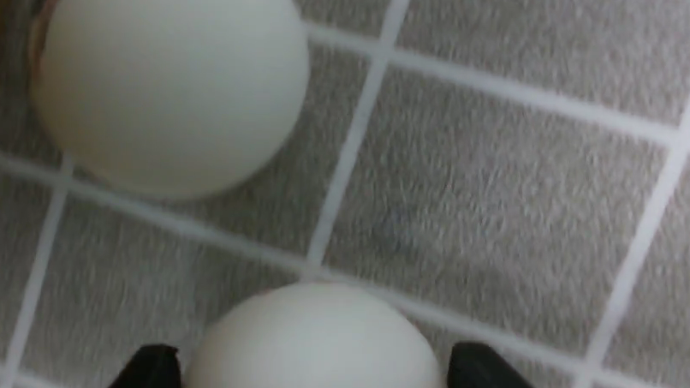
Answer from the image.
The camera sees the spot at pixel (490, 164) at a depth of 12.4 cm.
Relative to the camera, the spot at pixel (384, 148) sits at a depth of 12.6 cm.
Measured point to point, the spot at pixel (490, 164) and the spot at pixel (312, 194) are 2.9 cm apart.
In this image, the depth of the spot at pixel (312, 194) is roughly 12.8 cm.
